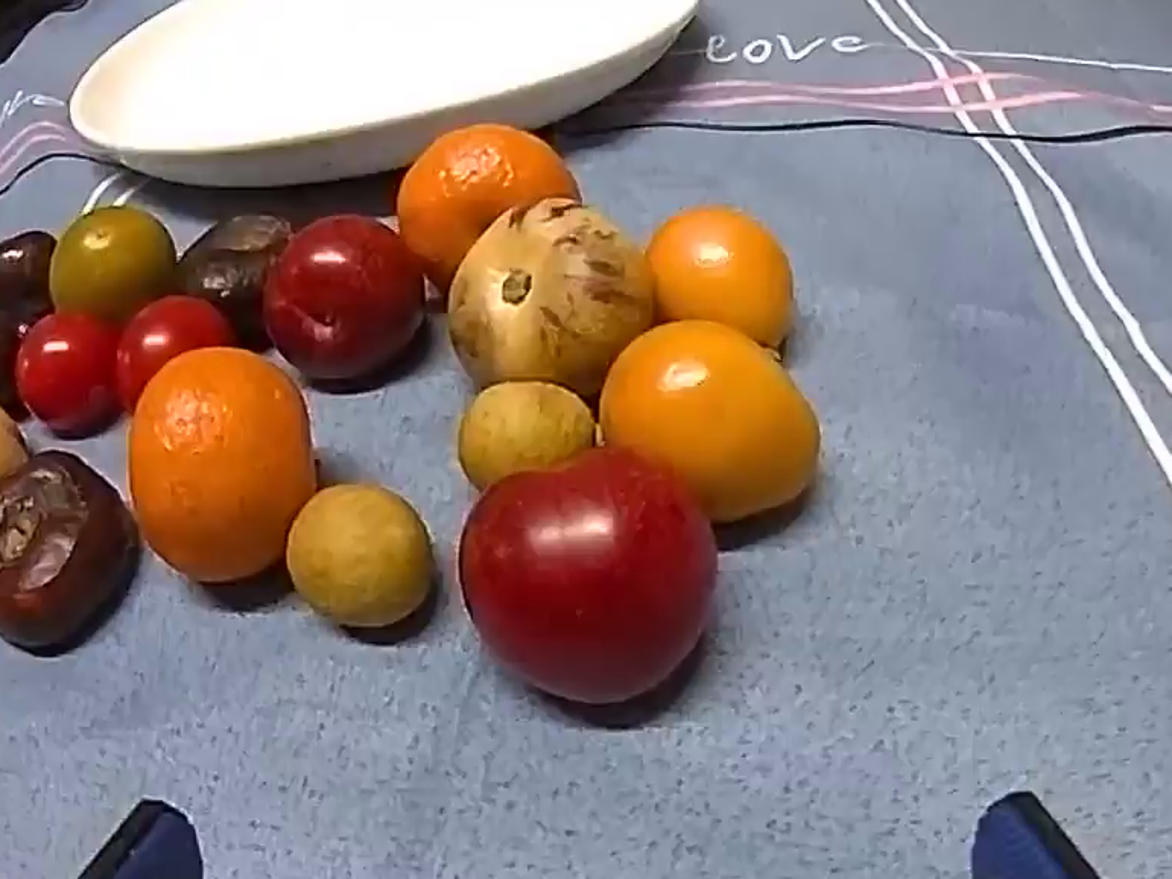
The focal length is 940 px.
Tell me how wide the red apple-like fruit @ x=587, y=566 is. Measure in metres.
0.040 metres
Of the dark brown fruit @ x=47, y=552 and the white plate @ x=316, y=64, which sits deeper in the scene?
the white plate
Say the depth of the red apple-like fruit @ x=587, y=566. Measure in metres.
0.137 metres
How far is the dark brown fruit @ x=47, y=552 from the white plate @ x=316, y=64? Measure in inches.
10.8 inches
